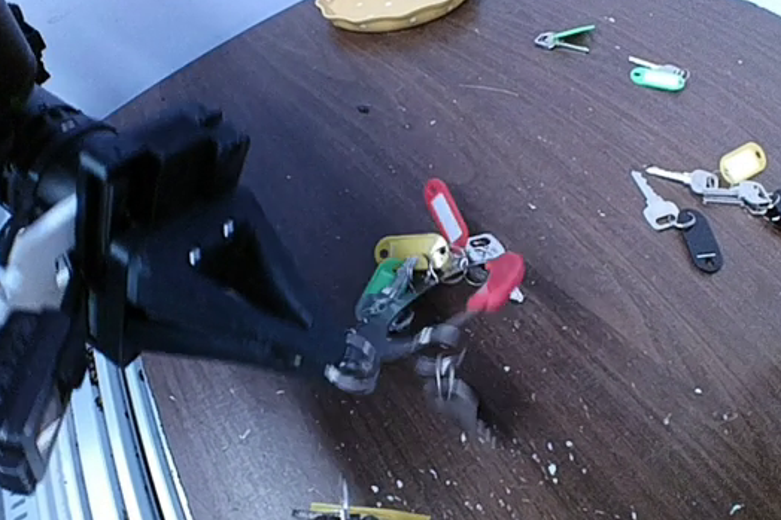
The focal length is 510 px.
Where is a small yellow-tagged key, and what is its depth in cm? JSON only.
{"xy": [427, 246], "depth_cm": 31.4}
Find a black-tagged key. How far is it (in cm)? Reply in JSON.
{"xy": [692, 221], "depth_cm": 26.4}
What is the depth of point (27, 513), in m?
0.290
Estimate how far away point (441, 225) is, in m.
0.319
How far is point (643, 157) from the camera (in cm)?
31.3
